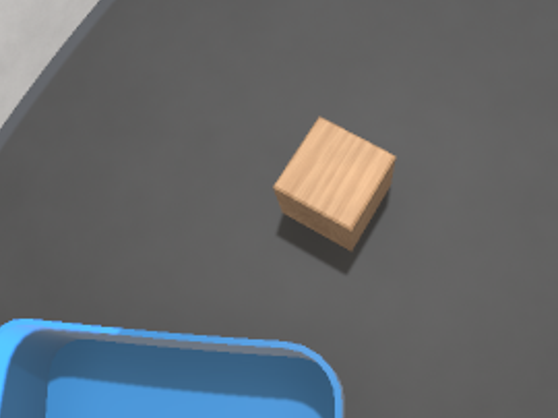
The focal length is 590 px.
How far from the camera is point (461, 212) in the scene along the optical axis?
351mm

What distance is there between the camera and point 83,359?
1.146ft

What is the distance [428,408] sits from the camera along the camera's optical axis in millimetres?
319

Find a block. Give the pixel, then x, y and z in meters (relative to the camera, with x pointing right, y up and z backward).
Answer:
(335, 183), at (0.030, 0.014, -0.315)

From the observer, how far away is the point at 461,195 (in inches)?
13.96
